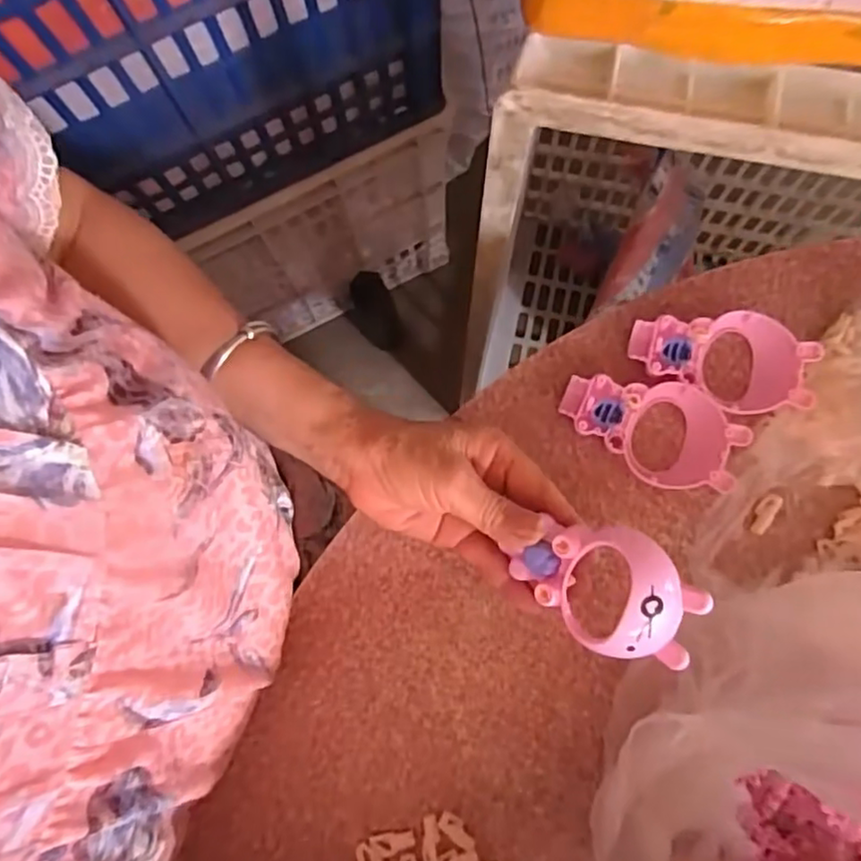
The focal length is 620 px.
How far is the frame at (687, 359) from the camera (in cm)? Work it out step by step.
Edges: (636, 321), (806, 402)
True size ≈ 11.1 cm
Size in the image = √((806 − 636)² + (402 − 321)²) = 188 px
Distance = focal length × true size ÷ size in the image = 620 × 11.1 ÷ 188 = 36.6 cm
